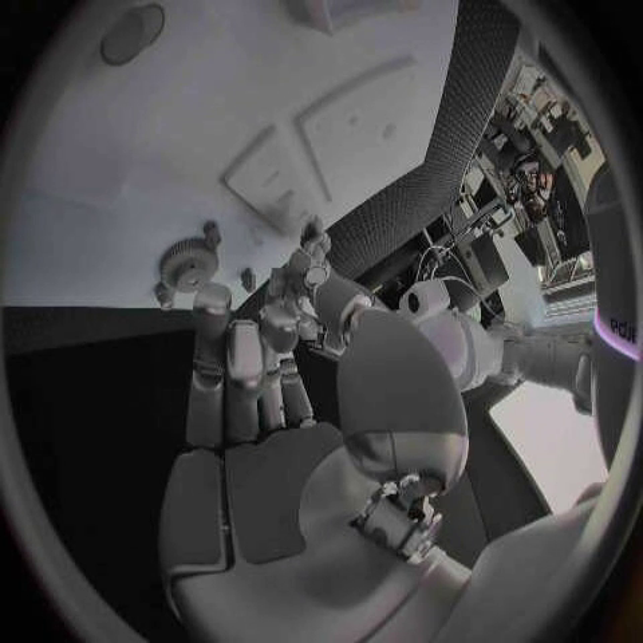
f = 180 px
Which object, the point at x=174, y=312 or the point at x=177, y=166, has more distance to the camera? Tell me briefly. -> The farther one is the point at x=174, y=312.
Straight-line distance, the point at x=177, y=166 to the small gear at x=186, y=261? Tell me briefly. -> That's roughly 7.5 cm.
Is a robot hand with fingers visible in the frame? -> Yes, it's in view.
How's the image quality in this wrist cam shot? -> It's dim, a bit soft and washed out in color, with fisheye distortion and dark corners.
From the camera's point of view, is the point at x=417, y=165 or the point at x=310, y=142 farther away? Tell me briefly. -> I'd go with the point at x=417, y=165.
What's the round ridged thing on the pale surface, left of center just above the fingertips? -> A gear.
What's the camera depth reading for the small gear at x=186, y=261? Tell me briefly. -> The depth is 13.7 cm.
